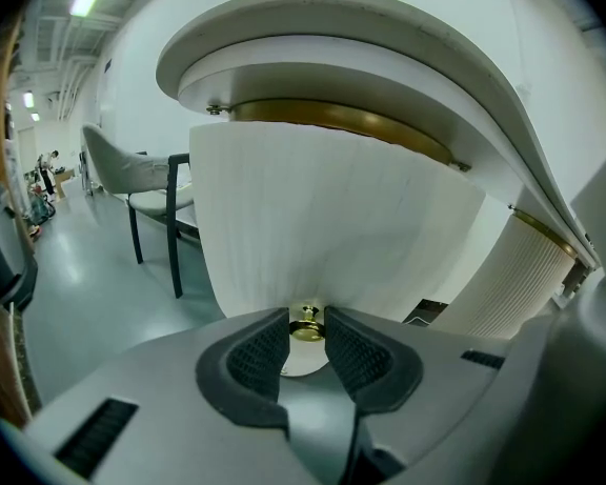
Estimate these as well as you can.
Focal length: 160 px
From where this photo was taken, how far away is the surface at (311, 257), in cm? Answer in JSON.

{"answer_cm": 10.4}

From the viewpoint of this shot, is the surface at (201, 315) under 32 cm away? Answer in JSON.

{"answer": false}

How far into the scene is the small brass knob, counting from the camera, in cm? Answer in JSON.

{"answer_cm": 11.3}

